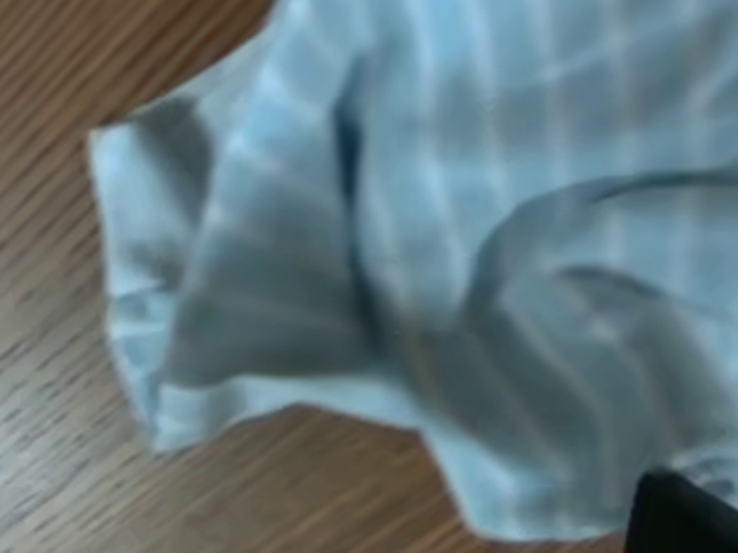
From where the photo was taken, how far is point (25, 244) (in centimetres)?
15.8

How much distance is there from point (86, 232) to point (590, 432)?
0.101m

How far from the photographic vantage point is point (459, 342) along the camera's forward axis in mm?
128

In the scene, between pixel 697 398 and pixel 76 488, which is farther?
pixel 76 488

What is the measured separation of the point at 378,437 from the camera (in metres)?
0.159

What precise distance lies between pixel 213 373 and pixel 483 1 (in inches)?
2.72

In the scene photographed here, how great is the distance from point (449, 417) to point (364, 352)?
0.055 ft

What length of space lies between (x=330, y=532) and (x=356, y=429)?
2.3 centimetres

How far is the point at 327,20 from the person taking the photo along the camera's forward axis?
0.362ft

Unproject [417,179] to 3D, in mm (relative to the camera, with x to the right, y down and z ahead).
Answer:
(7, -15, 123)

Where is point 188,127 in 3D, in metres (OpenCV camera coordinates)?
(-0.033, -0.028, 0.143)

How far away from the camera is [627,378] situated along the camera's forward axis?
0.122 m

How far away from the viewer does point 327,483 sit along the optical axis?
0.162 m

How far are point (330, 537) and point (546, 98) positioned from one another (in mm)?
99

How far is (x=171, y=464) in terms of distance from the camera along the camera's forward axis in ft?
0.541

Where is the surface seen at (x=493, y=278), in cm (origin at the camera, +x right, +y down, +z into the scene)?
(1.9, 0.0, 12.7)

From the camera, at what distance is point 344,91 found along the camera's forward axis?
0.119m

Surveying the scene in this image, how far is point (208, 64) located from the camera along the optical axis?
0.146 metres

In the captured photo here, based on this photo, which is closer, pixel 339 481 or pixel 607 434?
pixel 607 434

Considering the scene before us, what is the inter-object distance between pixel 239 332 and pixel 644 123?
6.7 cm
